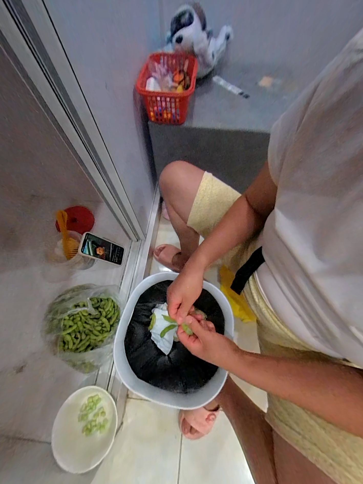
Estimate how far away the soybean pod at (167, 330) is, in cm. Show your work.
Opposite edges: (160, 335), (176, 324)
True span across the line of sight ≈ 6.5 cm
Span in pixels = sqrt((176 - 160)^2 + (335 - 324)^2) = 19 px
Focal length ≈ 170 px
Depth = focal length * true span / span in pixels = 170 * 6.5 / 19 = 58.2 cm
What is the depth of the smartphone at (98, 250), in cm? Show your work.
Opposite edges: (80, 242), (123, 255)
True span across the line of sight ≈ 16.2 cm
Span in pixels = sqrt((123 - 80)^2 + (255 - 242)^2) = 45 px
Depth = focal length * true span / span in pixels = 170 * 16.2 / 45 = 61.2 cm
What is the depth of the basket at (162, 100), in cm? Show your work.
Opposite edges: (167, 52), (167, 124)
True span across the line of sight ≈ 20.4 cm
Span in pixels = 124 - 52 = 72 px
Depth = focal length * true span / span in pixels = 170 * 20.4 / 72 = 48.2 cm
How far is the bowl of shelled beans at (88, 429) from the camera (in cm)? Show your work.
Opposite edges: (84, 386), (84, 473)
True span across the line of sight ≈ 22.8 cm
Span in pixels = 473 - 386 = 87 px
Depth = focal length * true span / span in pixels = 170 * 22.8 / 87 = 44.6 cm
